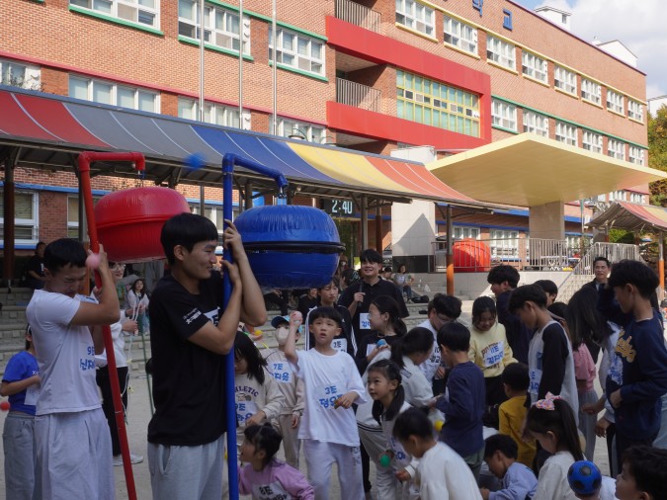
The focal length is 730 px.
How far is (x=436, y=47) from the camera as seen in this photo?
36113mm

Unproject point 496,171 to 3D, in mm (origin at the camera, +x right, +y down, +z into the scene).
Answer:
(5667, -2729, 25176)

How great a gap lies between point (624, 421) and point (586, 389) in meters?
1.74

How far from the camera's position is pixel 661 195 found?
55.8m

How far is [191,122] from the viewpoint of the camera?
1664 centimetres

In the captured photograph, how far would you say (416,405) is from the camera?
17.9 ft

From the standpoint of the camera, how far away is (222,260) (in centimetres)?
323

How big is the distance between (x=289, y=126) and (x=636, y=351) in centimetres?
2546

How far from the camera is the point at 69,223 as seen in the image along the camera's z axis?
22784 millimetres

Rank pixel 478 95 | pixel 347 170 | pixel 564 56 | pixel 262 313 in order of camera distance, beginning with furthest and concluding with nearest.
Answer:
pixel 564 56 → pixel 478 95 → pixel 347 170 → pixel 262 313

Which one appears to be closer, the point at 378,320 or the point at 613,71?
the point at 378,320

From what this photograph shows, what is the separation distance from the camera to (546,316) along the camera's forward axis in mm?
5271

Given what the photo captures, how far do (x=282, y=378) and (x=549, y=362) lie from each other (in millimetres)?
2142

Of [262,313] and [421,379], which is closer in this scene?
[262,313]

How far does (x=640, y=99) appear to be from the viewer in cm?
5573

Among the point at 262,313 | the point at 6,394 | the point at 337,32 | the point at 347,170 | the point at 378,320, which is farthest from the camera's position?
the point at 337,32

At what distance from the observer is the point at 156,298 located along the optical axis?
3159 mm

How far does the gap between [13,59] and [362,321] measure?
18.0 m

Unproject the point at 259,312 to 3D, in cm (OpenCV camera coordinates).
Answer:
(-33, 28, 324)

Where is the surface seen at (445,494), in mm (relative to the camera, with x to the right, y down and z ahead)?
(617, 1350, 4007)

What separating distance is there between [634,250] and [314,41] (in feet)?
52.1

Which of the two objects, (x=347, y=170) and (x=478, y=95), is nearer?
(x=347, y=170)

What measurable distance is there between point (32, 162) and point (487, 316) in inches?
473
